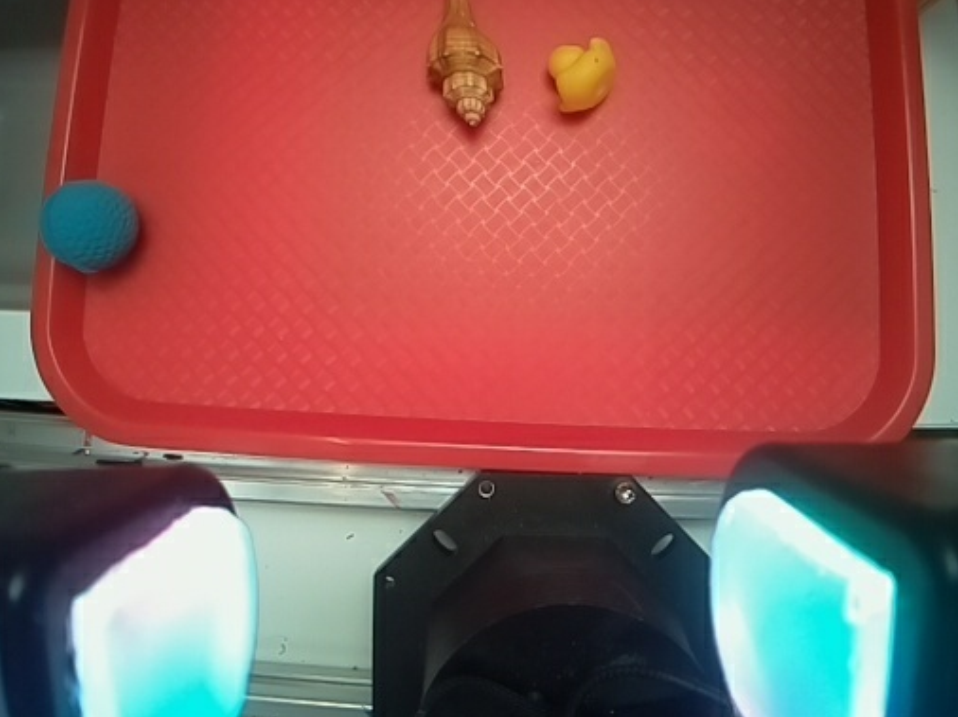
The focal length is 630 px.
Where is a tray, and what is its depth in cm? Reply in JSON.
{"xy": [495, 384], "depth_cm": 30.9}
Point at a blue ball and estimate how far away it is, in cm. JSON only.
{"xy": [91, 224], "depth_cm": 29.4}
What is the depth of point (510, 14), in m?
0.33
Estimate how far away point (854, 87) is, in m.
0.32
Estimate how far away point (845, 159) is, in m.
0.32
